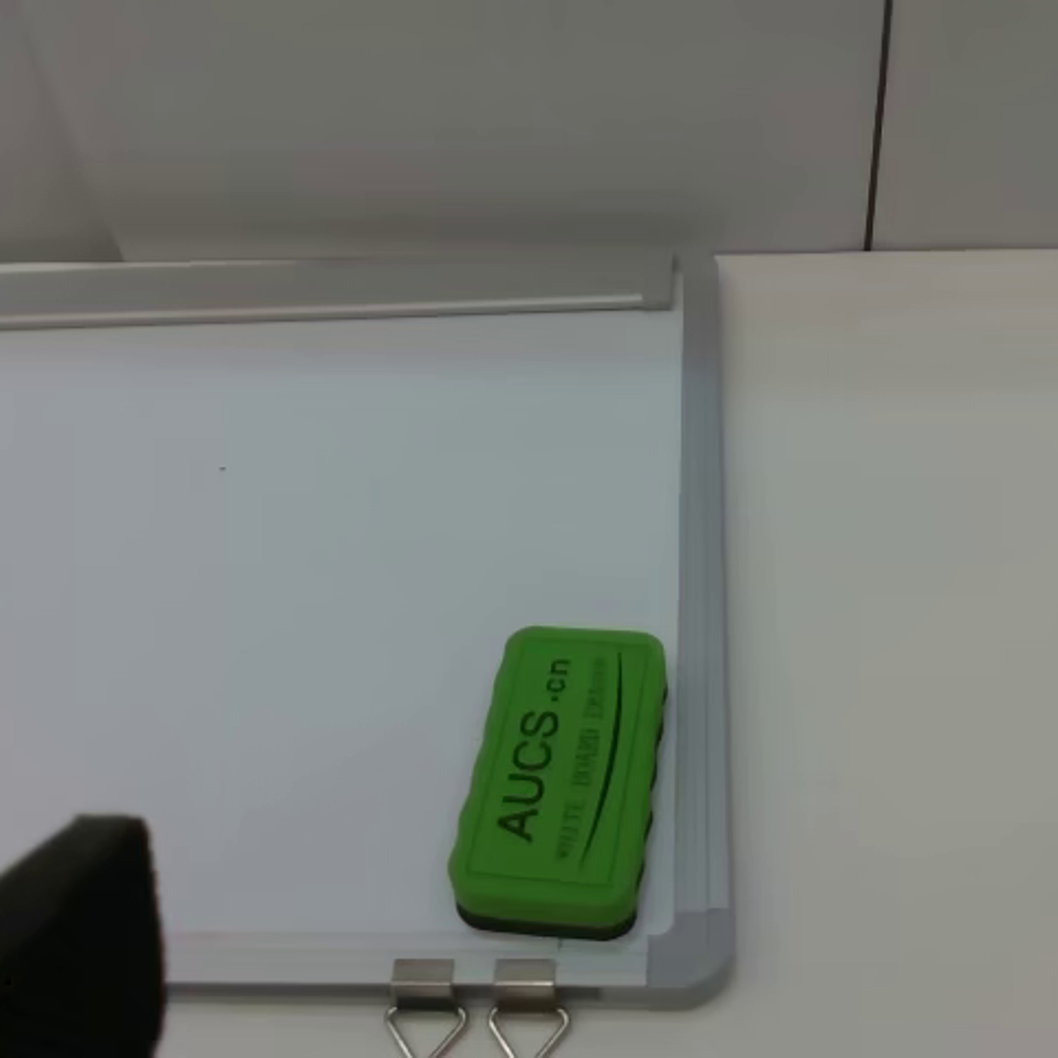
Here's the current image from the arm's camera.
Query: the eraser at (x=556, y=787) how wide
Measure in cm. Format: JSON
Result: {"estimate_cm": 5.8}
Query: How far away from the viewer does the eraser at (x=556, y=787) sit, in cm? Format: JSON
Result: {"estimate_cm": 42.2}
